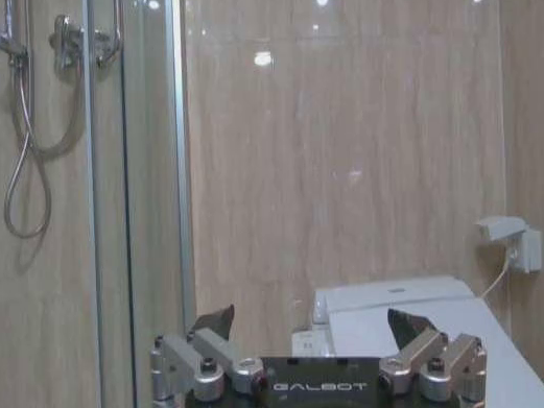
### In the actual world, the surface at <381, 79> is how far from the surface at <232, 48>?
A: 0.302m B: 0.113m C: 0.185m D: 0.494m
D: 0.494m

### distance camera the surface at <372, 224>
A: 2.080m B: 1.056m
B: 1.056m

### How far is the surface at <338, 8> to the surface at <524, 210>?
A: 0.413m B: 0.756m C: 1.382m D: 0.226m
B: 0.756m

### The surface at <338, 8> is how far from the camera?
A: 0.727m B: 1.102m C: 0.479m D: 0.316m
B: 1.102m

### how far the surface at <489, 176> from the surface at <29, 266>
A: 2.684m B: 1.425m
B: 1.425m

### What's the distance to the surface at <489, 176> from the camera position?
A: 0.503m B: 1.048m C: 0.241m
B: 1.048m

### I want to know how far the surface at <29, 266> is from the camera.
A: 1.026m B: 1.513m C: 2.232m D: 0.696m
A: 1.026m

